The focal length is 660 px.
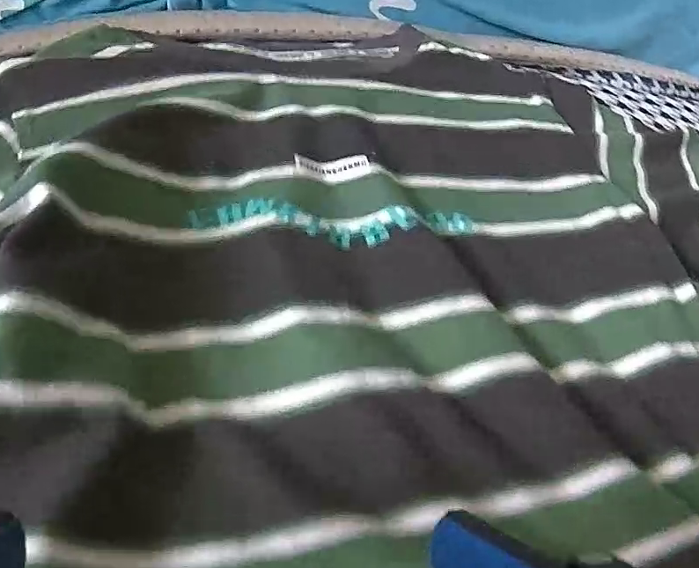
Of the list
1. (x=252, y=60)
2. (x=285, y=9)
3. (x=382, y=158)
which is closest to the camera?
(x=382, y=158)

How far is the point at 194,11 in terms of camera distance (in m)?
0.41

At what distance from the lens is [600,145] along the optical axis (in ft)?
1.27

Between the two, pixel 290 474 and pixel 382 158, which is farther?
pixel 382 158

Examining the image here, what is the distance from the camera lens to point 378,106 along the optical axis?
359mm

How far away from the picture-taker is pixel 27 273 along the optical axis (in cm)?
20.3

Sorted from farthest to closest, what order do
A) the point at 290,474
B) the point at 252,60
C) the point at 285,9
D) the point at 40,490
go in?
1. the point at 285,9
2. the point at 252,60
3. the point at 290,474
4. the point at 40,490

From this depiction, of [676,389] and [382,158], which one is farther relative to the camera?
[382,158]

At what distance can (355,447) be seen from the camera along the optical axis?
0.681 feet

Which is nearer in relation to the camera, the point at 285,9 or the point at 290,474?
the point at 290,474

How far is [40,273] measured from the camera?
8.15 inches

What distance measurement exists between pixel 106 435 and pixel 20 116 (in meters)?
0.19

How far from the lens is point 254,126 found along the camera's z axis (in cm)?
32.0

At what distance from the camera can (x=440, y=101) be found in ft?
1.24

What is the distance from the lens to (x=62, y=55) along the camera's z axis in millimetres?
330

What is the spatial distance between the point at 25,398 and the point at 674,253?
32.3 centimetres

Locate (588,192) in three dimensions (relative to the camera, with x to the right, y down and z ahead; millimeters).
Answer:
(131, -52, 340)

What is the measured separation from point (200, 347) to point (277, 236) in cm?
6.2

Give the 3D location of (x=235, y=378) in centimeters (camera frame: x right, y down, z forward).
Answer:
(-3.9, 3.2, 22.1)

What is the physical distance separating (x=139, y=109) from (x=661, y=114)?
1.328 feet

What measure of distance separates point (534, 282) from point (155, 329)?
165 millimetres

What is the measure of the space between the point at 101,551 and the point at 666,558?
18.3 centimetres

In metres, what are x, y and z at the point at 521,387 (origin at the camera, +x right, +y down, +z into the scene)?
(0.066, 0.037, 0.240)
